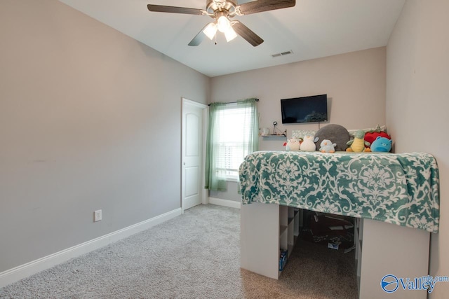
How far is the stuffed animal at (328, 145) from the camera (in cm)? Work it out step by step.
Edge pixels: (320, 145), (336, 145)
Actual size: about 19.1 cm
Size in the image = 336 - 320 = 16 px
Focal length: about 200 px
Distance = focal length * actual size / size in the image = 200 * 19.1 / 16 = 238.8 cm
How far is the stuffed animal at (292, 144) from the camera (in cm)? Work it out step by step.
Edge pixels: (283, 144), (300, 144)
Actual size: about 21.9 cm
Size in the image = 300 - 283 = 17 px
Distance = focal length * actual size / size in the image = 200 * 21.9 / 17 = 257.6 cm
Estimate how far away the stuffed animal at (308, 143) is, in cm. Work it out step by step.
Edge pixels: (299, 146), (316, 146)
Actual size: about 20.3 cm
Size in the image = 316 - 299 = 17 px
Distance = focal length * actual size / size in the image = 200 * 20.3 / 17 = 238.8 cm
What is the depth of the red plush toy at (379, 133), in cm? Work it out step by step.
Edge pixels: (365, 144), (390, 136)
Actual size: about 30.4 cm
Size in the image = sqrt((390 - 365)^2 + (144 - 136)^2) = 26 px
Distance = focal length * actual size / size in the image = 200 * 30.4 / 26 = 233.8 cm
